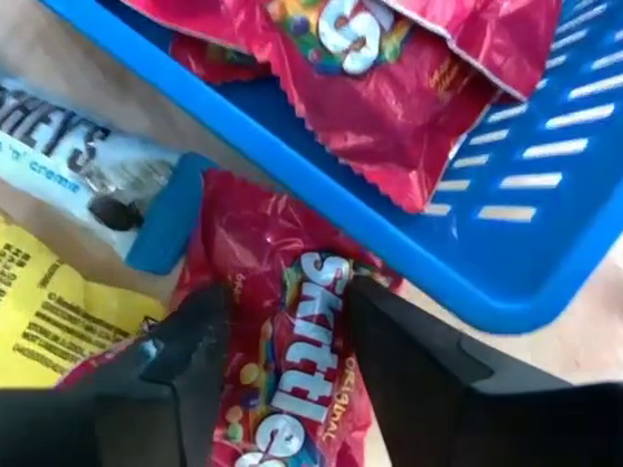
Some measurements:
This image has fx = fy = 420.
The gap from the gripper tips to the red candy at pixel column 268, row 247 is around 2.1 centimetres.
